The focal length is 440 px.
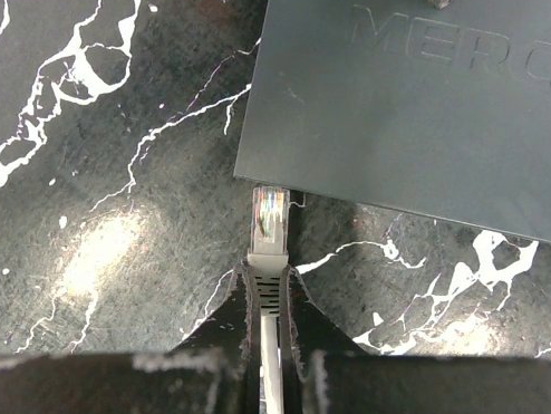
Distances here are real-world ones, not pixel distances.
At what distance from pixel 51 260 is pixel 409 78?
0.458 ft

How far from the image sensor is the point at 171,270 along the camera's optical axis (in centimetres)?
16.0

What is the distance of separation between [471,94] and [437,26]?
22 mm

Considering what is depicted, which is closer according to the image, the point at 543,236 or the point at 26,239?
the point at 543,236

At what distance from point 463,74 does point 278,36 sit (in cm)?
5.4

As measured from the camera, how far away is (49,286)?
0.534ft

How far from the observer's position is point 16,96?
0.522ft

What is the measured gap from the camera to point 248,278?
0.129 metres

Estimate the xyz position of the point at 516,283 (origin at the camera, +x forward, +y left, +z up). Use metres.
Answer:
(0.153, -0.086, -0.027)

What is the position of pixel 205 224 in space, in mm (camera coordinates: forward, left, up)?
(158, 25, -7)

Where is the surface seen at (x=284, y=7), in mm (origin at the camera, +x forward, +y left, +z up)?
(128, -3, 58)

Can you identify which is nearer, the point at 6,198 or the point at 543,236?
the point at 543,236

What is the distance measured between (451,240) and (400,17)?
76 millimetres

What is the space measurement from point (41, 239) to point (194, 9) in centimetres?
10.0

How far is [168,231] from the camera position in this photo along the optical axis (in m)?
0.159

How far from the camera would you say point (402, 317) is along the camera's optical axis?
0.156 metres

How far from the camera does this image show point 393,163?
0.426 ft

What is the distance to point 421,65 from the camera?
12.6 centimetres

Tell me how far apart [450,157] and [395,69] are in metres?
0.030

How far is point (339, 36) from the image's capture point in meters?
0.127
